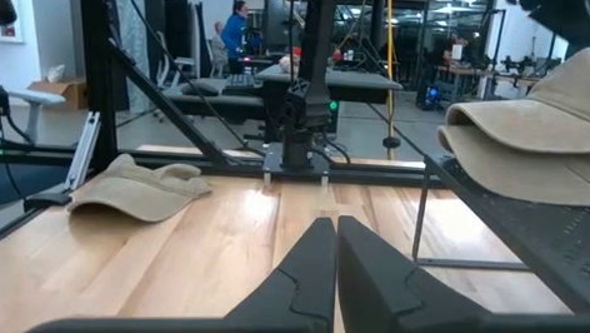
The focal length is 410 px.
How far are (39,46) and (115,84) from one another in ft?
16.692

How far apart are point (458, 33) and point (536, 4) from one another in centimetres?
481.7

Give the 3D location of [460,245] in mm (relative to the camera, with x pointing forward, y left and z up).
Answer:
(555, -230, -110)

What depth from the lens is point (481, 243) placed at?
56.7cm

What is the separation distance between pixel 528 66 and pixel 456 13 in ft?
3.351

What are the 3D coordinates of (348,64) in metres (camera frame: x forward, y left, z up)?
(1.637, -0.217, 0.414)

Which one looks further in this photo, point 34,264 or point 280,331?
point 34,264

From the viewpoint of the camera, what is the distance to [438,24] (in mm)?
4710

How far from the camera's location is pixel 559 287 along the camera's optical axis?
0.763ft

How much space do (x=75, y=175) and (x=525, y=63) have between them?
505.4cm

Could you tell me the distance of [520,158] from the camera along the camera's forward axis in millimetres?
348

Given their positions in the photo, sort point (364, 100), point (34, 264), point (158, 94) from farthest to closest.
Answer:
point (364, 100)
point (158, 94)
point (34, 264)

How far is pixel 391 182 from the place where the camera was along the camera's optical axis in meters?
0.781

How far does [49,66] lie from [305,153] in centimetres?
540.9

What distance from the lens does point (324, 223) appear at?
0.099m

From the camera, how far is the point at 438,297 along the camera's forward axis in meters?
0.063

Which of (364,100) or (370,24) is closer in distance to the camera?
(364,100)

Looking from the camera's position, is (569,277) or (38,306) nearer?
(569,277)

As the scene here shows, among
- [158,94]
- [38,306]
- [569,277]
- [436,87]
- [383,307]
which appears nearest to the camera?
[383,307]

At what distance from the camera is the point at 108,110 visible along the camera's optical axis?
2.442 ft

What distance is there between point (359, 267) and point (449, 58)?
5.145 metres

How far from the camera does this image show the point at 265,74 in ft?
4.144

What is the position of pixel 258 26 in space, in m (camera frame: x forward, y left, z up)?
(4.176, 0.378, 1.441)
